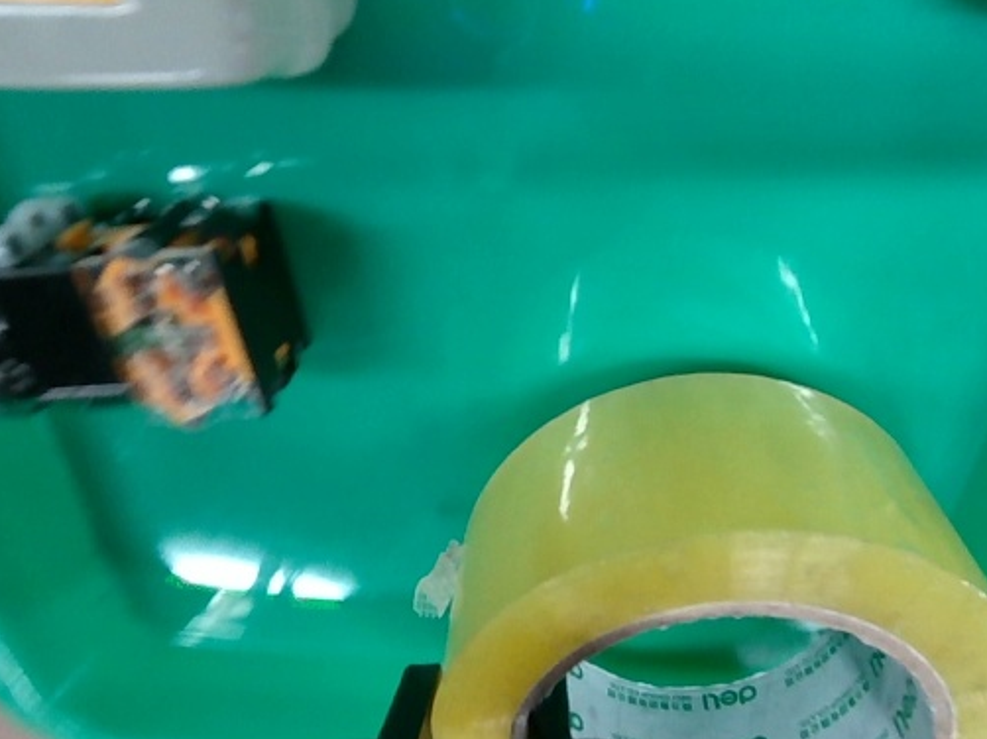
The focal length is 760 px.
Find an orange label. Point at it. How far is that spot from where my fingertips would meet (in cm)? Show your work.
Where the fingertips would meet: at (485, 709), depth ≈ 16.4 cm
Orange label: at (172, 325), depth ≈ 12.9 cm
Ahead = object depth - fingertip depth = 12.9 - 16.4 = -3.5 cm
Right of the fingertips ≈ -5.1 cm
Down from the fingertips ≈ -7.9 cm
Distance = √(ahead² + right² + down²) = √((-3.5)² + (-5.1)² + (-7.9)²) = 10.0 cm
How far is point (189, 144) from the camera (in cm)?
13.8
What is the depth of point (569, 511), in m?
0.122
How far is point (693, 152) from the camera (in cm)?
13.4
